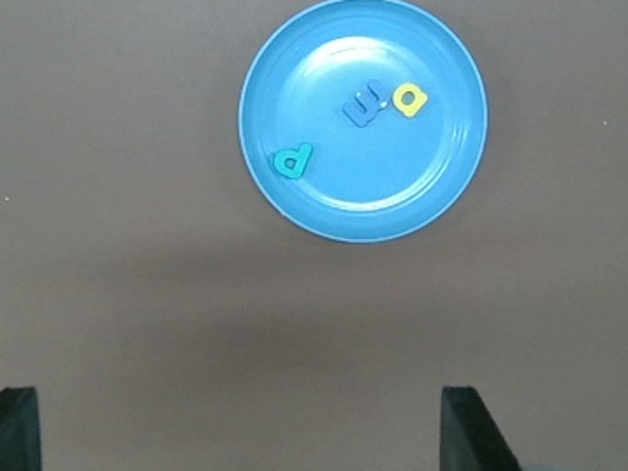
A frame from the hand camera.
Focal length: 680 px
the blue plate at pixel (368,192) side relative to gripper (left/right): right
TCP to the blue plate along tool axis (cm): 40.0
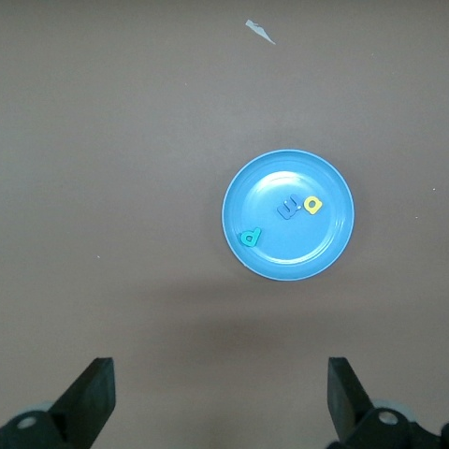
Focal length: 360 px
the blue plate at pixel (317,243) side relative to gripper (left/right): right
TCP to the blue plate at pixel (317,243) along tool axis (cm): 39.9
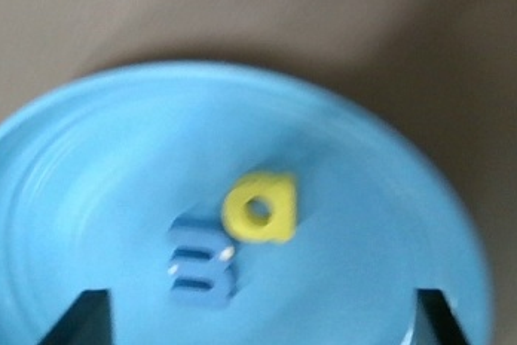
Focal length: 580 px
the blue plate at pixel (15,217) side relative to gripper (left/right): left
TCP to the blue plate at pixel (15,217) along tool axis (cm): 4.8
